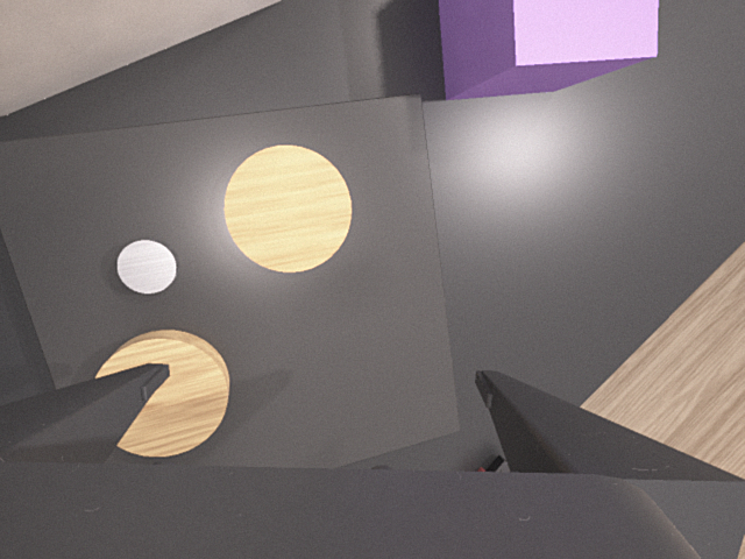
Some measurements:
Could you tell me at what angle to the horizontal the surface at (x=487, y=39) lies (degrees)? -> 90
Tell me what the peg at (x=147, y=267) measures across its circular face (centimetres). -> 2.0
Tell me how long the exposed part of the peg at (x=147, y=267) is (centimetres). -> 0.8
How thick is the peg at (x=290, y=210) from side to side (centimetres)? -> 5.0
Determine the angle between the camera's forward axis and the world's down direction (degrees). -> 18
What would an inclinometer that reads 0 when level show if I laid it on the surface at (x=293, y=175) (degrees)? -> 0
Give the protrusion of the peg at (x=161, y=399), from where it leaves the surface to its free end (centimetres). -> 1.1
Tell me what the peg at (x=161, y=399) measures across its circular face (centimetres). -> 4.9
